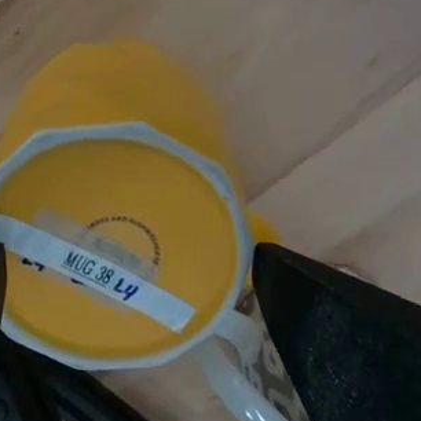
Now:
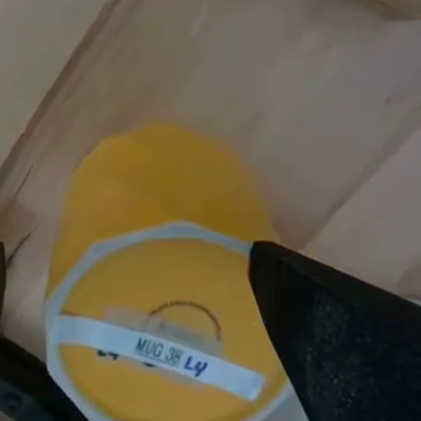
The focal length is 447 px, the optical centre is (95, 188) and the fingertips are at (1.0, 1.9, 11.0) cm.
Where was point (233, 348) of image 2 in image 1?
[168, 275]
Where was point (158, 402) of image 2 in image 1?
[80, 321]
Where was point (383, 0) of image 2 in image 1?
out of view
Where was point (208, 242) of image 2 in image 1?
[163, 151]
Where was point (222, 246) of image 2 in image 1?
[177, 158]
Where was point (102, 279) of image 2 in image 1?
[43, 179]
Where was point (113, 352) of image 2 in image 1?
[39, 263]
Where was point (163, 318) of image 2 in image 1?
[100, 233]
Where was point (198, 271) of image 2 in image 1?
[147, 187]
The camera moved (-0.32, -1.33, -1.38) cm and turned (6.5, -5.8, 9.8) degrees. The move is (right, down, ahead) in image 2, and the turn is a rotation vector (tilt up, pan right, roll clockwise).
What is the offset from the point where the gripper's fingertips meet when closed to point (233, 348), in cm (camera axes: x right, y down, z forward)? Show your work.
In image 1: (168, 275)
Lens distortion: small
Corrected for the turn = (168, 275) rotated by (-6.5, 5.8, -9.8) degrees = (237, 313)
Disparity in y = 313 - 348 = -35 px
Pixels from centre = 313 - 188 = 125 px
Depth = (focal length · move down - pixels from centre · move ahead) / disparity = (447 · (-1.33) - 125 · (-1.38)) / (-35) = (-594.51 - (-172.5)) / (-35) = -422.01 / (-35) = 12.1 cm
Right of the camera = (x - centre x) · depth / focal length = (233 - 95) · 12.1 / 447 = 3.7 cm
Down from the camera = (y - centre y) · depth / focal length = (348 - 188) · 12.1 / 447 = 4.3 cm
From the fingertips = (right, down, depth) - fingertips = (3.7, 4.3, 12.1) - (1.0, 1.9, 11.0) = (2.7, 2.4, 1.1) cm
If I closed now, would that point be between the fingertips? no
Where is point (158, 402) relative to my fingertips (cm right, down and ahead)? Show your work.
In image 1: (80, 321)
Lens distortion: small
Corrected for the turn = (80, 321) rotated by (-6.5, 5.8, -9.8) degrees = (154, 376)
Disparity in y = 376 - 402 = -26 px
Pixels from centre = 376 - 188 = 188 px
Depth = (focal length · move down - pixels from centre · move ahead) / disparity = (447 · (-1.33) - 188 · (-1.38)) / (-26) = (-594.51 - (-259.44)) / (-26) = -335.07 / (-26) = 12.9 cm
Right of the camera = (x - centre x) · depth / focal length = (158 - 95) · 12.9 / 447 = 1.8 cm
Down from the camera = (y - centre y) · depth / focal length = (402 - 188) · 12.9 / 447 = 6.2 cm
From the fingertips = (right, down, depth) - fingertips = (1.8, 6.2, 12.9) - (1.0, 1.9, 11.0) = (0.8, 4.3, 1.9) cm
If I closed now, would that point be between the fingertips? no
